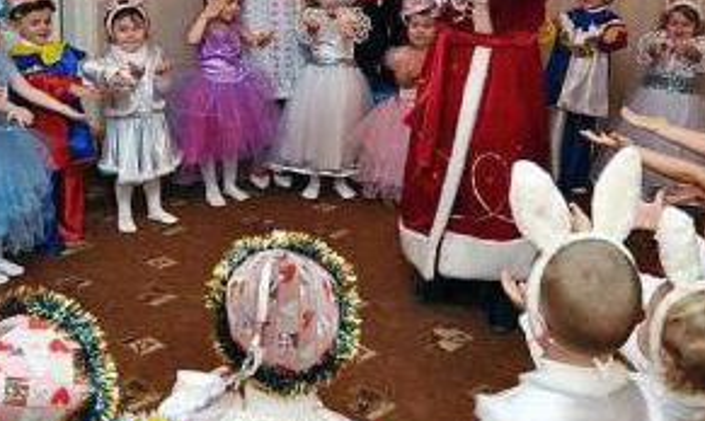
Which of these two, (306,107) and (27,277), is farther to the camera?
(306,107)

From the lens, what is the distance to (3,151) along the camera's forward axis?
3750 mm

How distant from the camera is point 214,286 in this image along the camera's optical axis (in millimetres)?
1604

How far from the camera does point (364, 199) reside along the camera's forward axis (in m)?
5.03

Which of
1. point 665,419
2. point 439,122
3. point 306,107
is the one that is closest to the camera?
point 665,419

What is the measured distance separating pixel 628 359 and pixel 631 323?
0.62m

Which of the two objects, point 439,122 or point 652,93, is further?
point 652,93

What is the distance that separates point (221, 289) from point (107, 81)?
2.77m

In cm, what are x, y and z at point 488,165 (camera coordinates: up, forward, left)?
(17, 350, -49)

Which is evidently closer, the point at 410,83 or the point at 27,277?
the point at 27,277

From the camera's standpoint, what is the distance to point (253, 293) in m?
1.54

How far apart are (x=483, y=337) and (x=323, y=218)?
1319 millimetres

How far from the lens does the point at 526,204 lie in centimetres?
171

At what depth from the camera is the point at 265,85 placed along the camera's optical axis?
190 inches

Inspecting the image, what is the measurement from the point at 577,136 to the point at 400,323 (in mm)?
1977

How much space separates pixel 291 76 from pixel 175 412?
11.8 ft

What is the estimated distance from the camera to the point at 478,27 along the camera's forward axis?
3462 mm

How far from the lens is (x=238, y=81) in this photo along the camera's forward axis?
4.67 m

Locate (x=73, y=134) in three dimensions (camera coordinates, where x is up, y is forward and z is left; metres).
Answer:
(0.35, 4.20, 1.26)

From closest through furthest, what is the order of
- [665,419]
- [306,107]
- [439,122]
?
[665,419] → [439,122] → [306,107]

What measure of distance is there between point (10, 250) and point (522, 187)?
2994 millimetres

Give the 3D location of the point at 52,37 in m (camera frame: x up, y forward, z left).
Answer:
(0.86, 4.55, 1.48)

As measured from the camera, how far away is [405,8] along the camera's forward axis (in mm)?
4913
